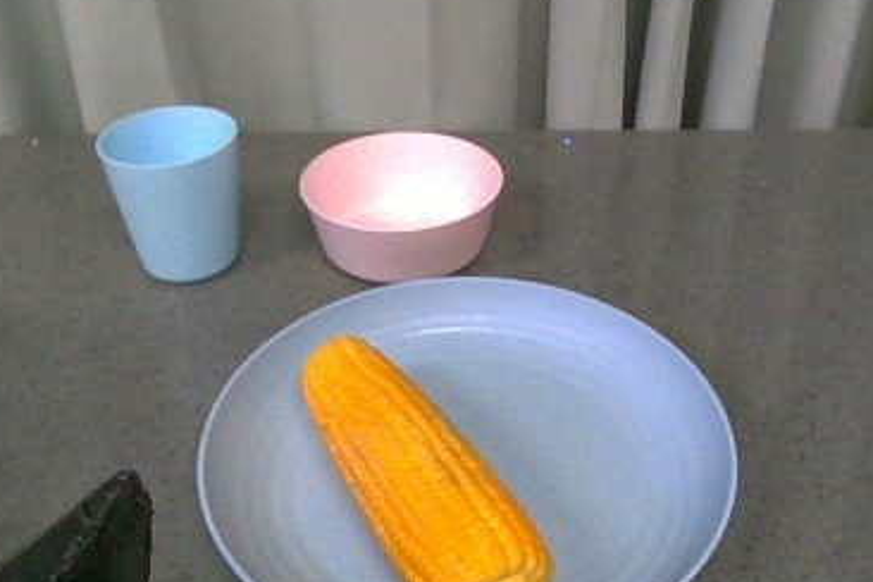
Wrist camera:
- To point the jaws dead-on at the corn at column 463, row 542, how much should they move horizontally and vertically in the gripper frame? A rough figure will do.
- It's 1 centimeter left and 18 centimeters down in the gripper's frame.
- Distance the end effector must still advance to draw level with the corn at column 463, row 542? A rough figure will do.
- Around 17 centimeters forward.
